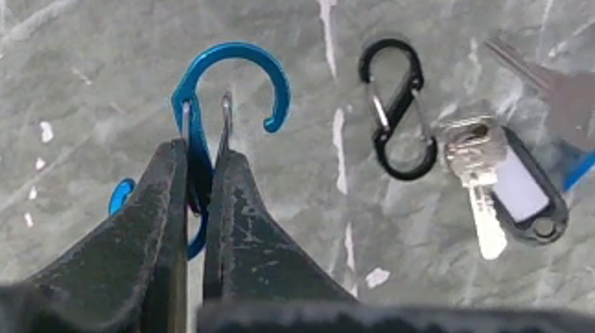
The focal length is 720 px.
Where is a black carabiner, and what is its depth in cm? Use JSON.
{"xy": [408, 96], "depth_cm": 25.7}
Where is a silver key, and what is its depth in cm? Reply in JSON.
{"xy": [472, 142], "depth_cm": 26.3}
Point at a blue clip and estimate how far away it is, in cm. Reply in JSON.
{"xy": [583, 166], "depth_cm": 27.0}
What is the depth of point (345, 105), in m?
0.258
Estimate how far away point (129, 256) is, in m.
0.091
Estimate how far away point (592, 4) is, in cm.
26.8
